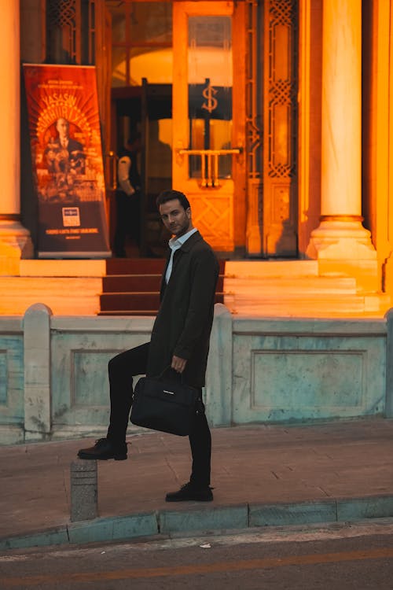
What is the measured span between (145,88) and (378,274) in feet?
17.1

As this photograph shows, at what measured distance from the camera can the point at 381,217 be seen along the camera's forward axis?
77.6 feet

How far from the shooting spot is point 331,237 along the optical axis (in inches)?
901

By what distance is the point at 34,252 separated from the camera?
24.5m

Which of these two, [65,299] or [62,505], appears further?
[65,299]

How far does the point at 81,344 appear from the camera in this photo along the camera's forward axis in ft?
48.4

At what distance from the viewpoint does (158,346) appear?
33.3 ft

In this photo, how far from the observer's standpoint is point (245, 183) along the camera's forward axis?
2537 cm

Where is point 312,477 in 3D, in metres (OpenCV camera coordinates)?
(0.81, 1.28, 11.31)

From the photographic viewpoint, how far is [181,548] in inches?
368

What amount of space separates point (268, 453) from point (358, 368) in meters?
2.28

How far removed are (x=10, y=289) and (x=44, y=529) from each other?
40.6 ft

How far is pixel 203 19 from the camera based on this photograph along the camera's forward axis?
25.2 meters

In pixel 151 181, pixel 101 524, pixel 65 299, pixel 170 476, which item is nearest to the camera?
pixel 101 524

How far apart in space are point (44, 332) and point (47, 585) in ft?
21.2

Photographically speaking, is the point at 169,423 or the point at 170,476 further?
the point at 170,476

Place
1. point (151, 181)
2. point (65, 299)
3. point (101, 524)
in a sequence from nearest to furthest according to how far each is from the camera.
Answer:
point (101, 524) → point (65, 299) → point (151, 181)

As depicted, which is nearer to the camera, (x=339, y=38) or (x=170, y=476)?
(x=170, y=476)

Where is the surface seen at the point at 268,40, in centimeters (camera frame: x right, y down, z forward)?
(111, -392, 2496)

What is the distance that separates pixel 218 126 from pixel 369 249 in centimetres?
374

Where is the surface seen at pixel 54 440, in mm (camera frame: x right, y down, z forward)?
(-1293, 1329, 14751)

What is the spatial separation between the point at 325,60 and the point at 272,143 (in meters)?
2.38

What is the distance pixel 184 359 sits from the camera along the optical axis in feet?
32.5
